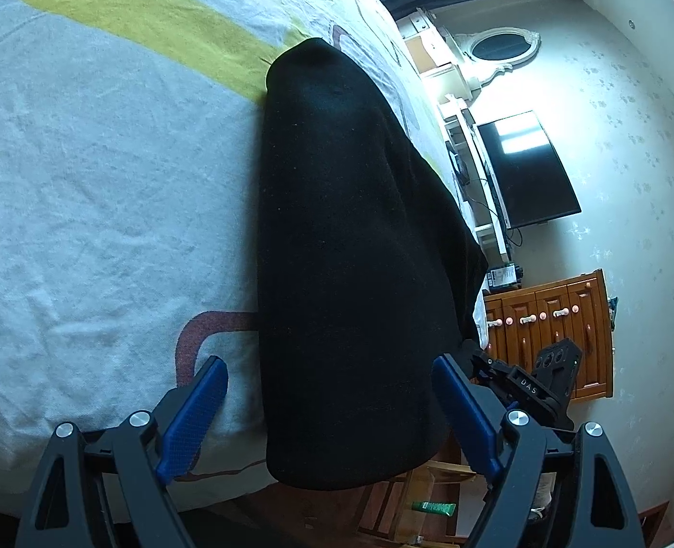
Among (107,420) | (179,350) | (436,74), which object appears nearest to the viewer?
(107,420)

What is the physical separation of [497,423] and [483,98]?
277.6 cm

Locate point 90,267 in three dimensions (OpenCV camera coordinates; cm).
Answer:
(-7.3, -0.3, 6.5)

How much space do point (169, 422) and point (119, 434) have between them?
0.62 inches

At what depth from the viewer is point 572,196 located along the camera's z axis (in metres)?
1.304

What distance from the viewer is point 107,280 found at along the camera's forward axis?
0.070 m

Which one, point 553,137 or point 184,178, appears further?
point 553,137

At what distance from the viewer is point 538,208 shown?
1.437 metres

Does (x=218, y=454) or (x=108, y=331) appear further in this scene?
(x=218, y=454)

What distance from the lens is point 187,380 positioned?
89 millimetres

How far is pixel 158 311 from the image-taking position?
85 millimetres

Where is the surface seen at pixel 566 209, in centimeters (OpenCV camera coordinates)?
(135.1, -38.5, 131.8)

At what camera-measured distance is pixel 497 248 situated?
1.622 m

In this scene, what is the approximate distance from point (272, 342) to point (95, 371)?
0.067 m

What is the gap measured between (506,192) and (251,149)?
6.156 ft

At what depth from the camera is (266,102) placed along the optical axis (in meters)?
0.140

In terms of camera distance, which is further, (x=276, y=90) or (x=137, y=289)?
(x=276, y=90)

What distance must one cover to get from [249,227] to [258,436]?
0.298 ft

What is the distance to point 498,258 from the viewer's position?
1625mm

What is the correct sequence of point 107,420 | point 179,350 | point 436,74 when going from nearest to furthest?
point 107,420, point 179,350, point 436,74

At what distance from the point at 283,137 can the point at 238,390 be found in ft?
0.372

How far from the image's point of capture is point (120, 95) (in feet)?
0.244

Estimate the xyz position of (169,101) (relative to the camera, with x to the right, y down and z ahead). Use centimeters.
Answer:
(-7.0, -7.4, 9.4)
